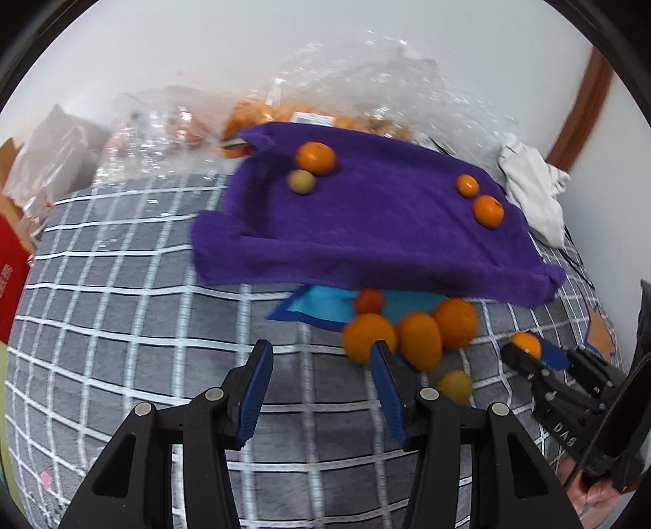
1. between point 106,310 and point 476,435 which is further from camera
point 106,310
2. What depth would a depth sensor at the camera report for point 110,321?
5.5 inches
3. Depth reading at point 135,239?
7.2 inches
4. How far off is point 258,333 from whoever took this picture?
6.3 inches
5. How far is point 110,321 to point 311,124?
11.7 inches
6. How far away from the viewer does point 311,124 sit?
10.5 inches
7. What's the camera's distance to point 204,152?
9.4 inches
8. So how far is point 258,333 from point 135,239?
6.0 inches
